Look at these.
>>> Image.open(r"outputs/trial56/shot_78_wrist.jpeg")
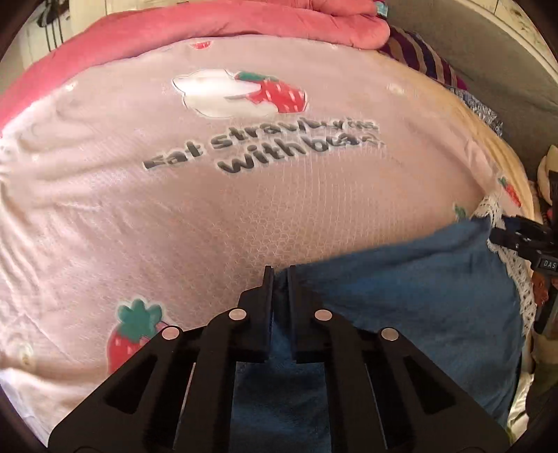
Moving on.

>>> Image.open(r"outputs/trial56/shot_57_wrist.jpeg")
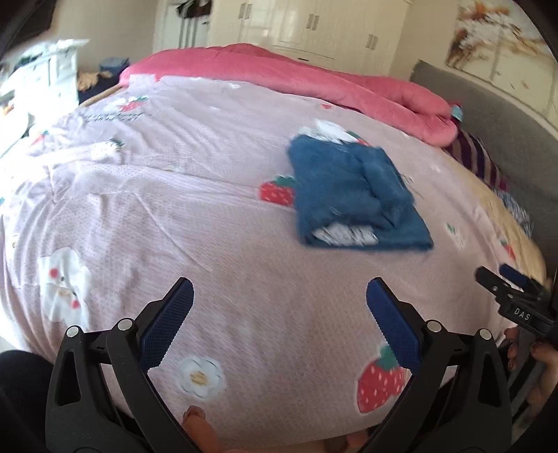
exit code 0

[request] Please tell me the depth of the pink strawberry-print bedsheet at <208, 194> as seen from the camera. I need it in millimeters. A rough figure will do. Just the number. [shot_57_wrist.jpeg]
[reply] 237
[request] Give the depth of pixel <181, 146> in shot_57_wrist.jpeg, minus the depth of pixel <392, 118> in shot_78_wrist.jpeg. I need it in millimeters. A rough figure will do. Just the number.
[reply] 60
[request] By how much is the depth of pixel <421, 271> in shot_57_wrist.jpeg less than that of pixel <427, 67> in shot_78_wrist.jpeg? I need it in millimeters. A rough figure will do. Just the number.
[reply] 338
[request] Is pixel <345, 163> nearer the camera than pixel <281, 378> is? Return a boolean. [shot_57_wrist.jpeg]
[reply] false
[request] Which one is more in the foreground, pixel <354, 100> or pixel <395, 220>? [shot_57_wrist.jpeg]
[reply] pixel <395, 220>
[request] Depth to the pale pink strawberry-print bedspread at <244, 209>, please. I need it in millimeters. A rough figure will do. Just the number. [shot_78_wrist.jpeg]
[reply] 142
